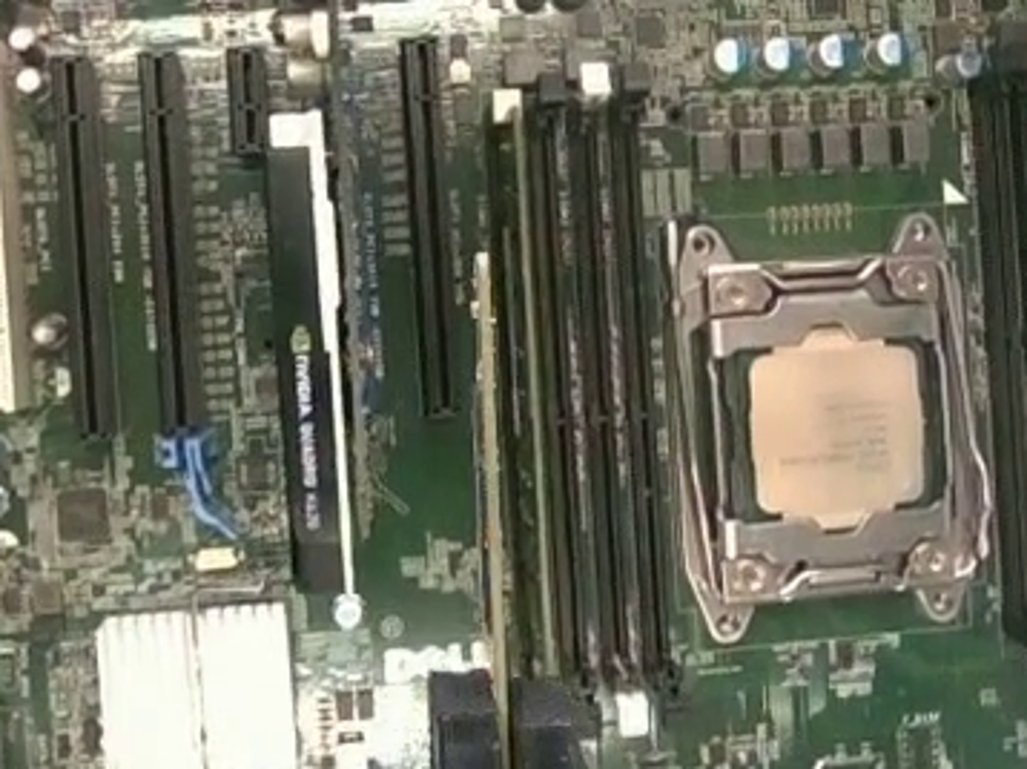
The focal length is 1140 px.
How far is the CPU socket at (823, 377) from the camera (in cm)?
28.2
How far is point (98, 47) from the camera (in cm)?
27.0
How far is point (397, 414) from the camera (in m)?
0.28
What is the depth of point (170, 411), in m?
0.27
